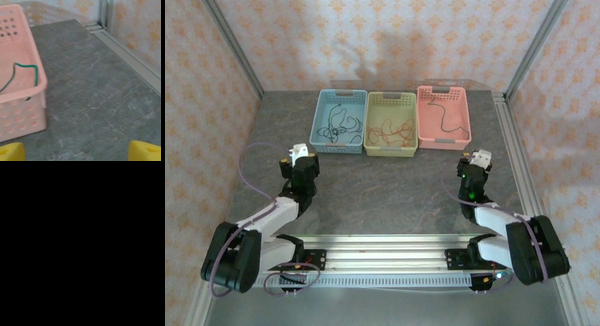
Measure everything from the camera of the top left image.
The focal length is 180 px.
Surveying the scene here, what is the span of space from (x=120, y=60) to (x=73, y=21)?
0.728 feet

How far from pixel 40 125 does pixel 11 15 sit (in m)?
0.272

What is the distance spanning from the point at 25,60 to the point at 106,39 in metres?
0.224

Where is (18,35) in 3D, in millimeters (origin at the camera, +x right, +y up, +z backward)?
(-143, 105, -412)

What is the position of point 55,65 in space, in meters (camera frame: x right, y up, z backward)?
(-0.050, 0.029, -0.354)

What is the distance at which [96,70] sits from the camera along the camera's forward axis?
0.343 meters

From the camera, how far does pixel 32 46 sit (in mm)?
247

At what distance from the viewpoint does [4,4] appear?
1.455 ft

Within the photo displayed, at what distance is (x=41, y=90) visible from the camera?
0.178 metres

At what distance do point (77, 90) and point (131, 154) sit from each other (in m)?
0.214

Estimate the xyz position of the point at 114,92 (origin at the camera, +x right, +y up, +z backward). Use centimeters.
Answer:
(5.5, -1.9, -29.8)

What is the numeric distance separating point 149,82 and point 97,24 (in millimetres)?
286

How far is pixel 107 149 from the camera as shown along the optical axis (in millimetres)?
220

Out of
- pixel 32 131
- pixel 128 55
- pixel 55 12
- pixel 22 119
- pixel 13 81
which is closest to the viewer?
pixel 22 119

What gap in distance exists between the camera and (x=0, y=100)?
167 millimetres

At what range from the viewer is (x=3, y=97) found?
16.9 cm

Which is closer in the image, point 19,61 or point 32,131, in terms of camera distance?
point 32,131

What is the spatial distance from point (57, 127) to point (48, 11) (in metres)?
0.367

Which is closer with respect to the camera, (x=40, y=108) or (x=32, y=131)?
(x=40, y=108)

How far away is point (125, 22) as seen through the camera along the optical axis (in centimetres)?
49.9

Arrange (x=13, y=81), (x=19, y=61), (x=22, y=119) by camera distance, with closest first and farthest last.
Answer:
(x=22, y=119) < (x=13, y=81) < (x=19, y=61)

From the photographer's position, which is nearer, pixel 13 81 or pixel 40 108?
pixel 40 108

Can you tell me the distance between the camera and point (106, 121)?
0.828 ft
